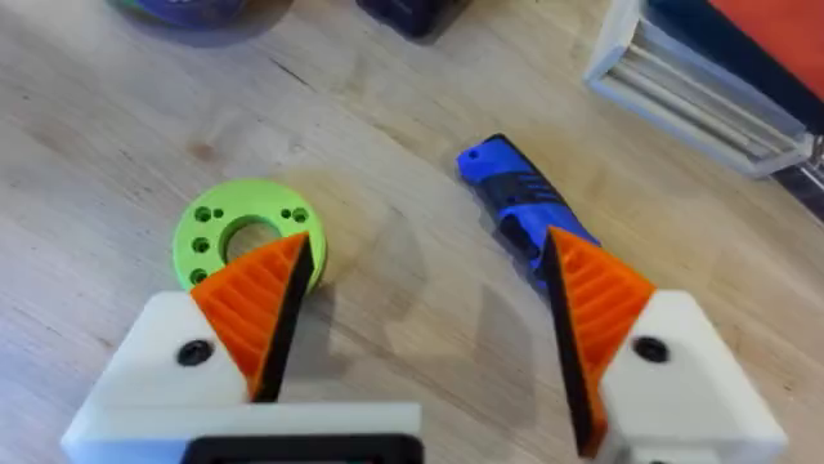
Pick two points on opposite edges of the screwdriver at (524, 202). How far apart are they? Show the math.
Physical size: about 4.6 cm
Edge pixels: (496, 225), (549, 184)
Size in pixels = sqrt((549 - 496)^2 + (225 - 184)^2) = 67 px
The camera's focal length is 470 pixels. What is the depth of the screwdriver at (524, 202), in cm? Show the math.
Depth = focal length * physical size / size in pixels = 470 * 4.6 / 67 = 32.3 cm
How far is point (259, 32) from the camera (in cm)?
34.8
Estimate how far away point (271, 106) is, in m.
0.335
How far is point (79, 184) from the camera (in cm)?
29.2
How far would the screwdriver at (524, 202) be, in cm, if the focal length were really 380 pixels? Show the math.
Depth = focal length * physical size / size in pixels = 380 * 4.6 / 67 = 26.1 cm
